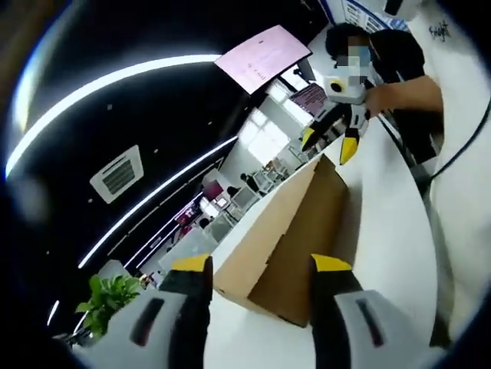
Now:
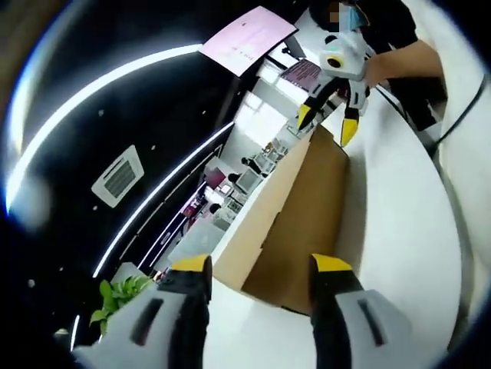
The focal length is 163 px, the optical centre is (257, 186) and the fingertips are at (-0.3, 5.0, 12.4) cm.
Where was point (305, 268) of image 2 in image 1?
[305, 274]
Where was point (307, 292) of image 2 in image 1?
[306, 294]
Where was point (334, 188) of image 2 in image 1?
[331, 217]
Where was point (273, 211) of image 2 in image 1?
[277, 232]
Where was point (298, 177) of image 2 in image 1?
[301, 203]
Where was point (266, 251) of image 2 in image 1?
[270, 266]
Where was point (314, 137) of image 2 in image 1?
[317, 167]
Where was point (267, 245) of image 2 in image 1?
[271, 262]
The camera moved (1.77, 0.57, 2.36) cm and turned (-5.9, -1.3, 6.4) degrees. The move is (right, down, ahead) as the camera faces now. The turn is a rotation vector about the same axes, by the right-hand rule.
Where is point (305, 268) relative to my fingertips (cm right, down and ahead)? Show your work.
Same point in image 1: (305, 274)
Lens distortion: too large to triangulate
Depth by eye ~ 14.5 cm
Right of the camera ~ 4.9 cm
Down from the camera ~ 8.3 cm
Offset = (right, down, depth) - fingertips = (4.9, 8.3, 14.5) - (-0.3, 5.0, 12.4) = (5.2, 3.3, 2.1) cm
Is that point where the fingertips would close? no
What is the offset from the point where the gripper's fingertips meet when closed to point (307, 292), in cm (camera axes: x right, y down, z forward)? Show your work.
Same point in image 1: (306, 294)
Lens distortion: too large to triangulate
Depth by eye ~ 13.4 cm
Right of the camera ~ 5.1 cm
Down from the camera ~ 10.7 cm
Offset = (right, down, depth) - fingertips = (5.1, 10.7, 13.4) - (-0.3, 5.0, 12.4) = (5.4, 5.7, 1.0) cm
Is that point where the fingertips would close? no
